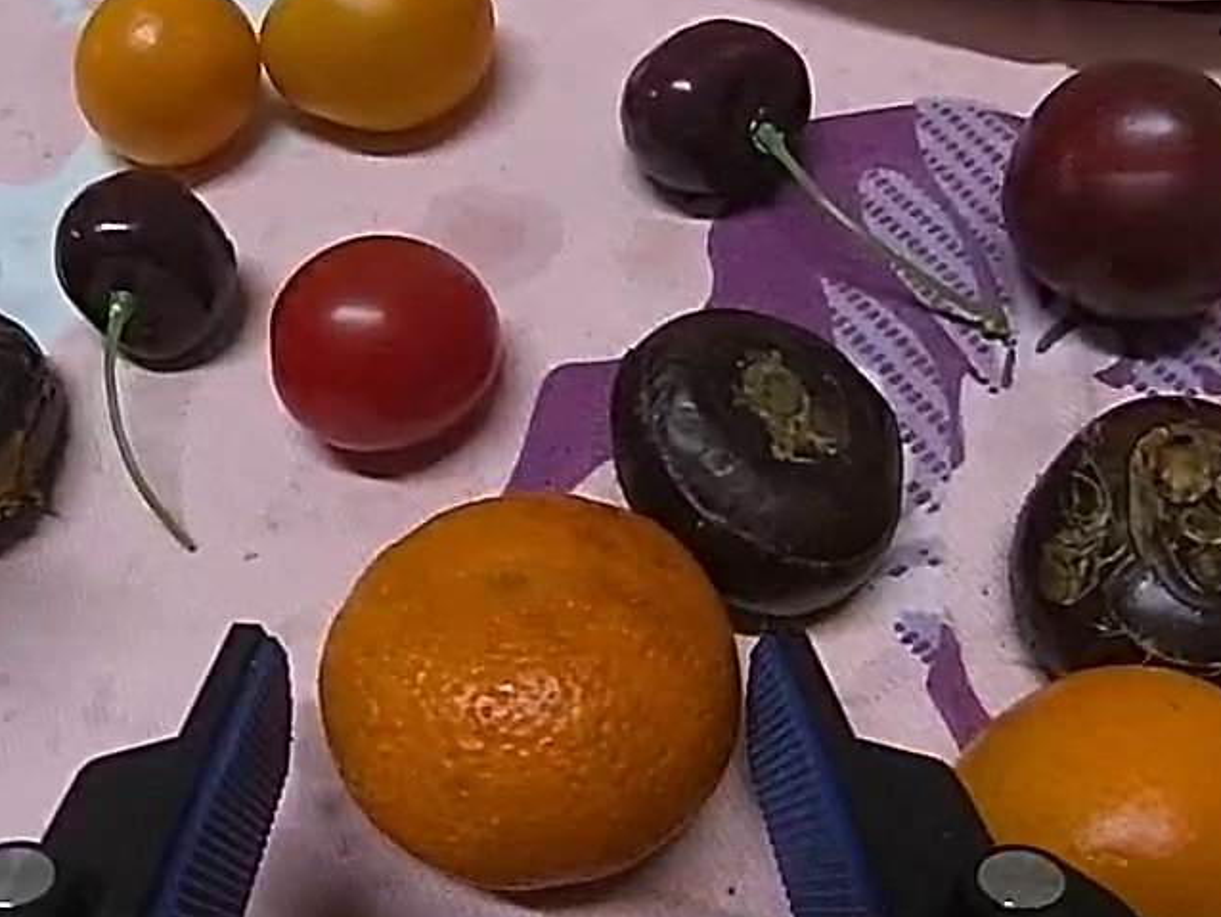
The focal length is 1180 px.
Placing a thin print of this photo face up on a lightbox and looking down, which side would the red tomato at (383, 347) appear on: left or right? left
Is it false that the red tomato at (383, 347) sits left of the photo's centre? no
